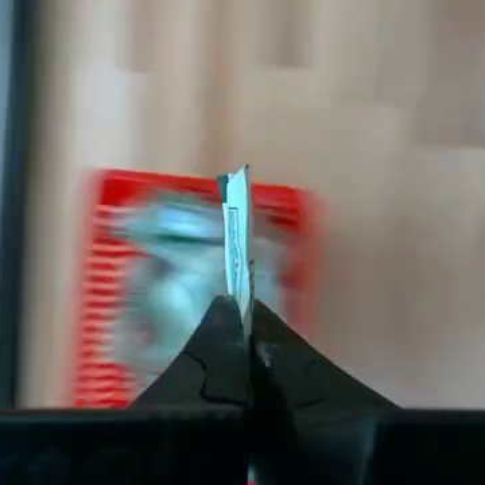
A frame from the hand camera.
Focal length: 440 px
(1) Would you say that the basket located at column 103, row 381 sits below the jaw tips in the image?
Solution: Yes.
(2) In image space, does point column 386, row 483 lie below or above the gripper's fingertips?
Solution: Below.
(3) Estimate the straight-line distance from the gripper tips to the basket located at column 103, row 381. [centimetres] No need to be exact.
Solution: 14 cm.
